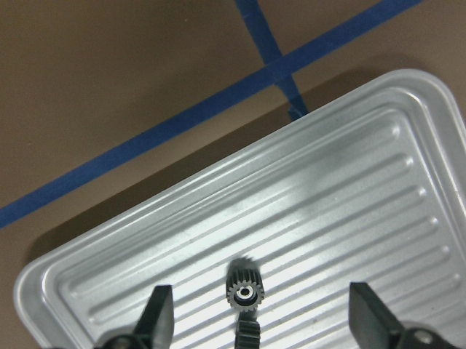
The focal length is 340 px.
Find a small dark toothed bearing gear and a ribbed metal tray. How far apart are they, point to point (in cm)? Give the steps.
Small dark toothed bearing gear: pixel (245, 289), depth ~ 19.4 cm
Ribbed metal tray: pixel (348, 195), depth ~ 18.9 cm
Offset across the image ~ 7.9 cm
Depth offset = 19.4 - 18.9 = 0.5 cm
Distance = sqrt(offset across the image**2 + depth offset**2) = sqrt(7.9**2 + 0.5**2) = 7.9 cm
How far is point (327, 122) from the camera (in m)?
0.180
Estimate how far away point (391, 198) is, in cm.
19.0
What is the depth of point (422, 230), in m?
0.194
